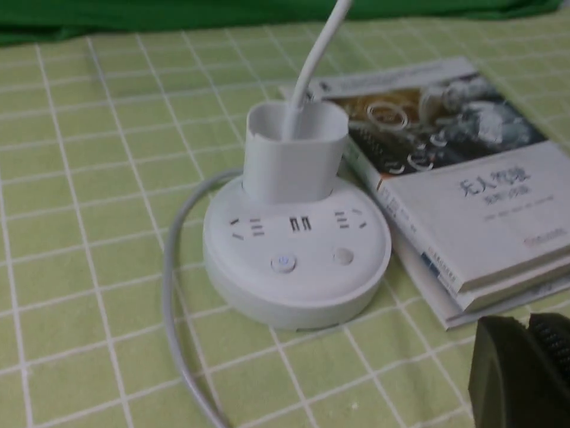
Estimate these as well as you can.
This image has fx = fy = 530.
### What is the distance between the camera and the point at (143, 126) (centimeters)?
The depth is 48.5 cm.

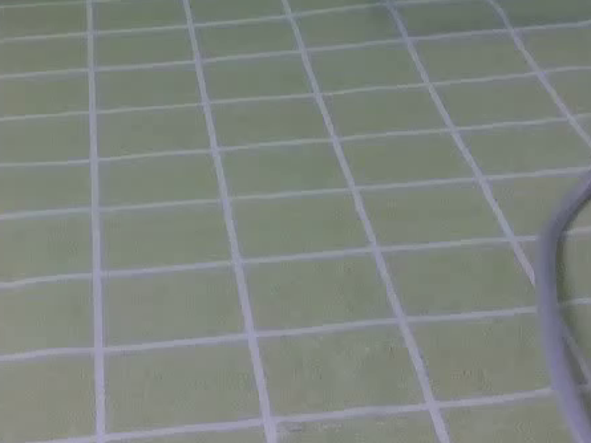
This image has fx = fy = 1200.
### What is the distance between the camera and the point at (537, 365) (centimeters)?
The depth is 36.3 cm.

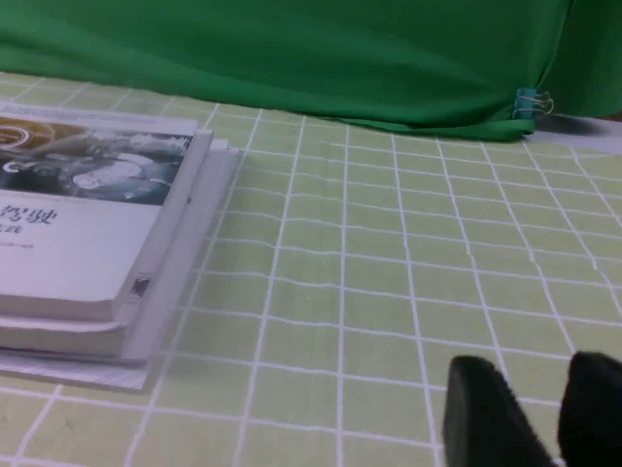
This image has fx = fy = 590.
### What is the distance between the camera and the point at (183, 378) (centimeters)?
The depth is 31.4 cm.

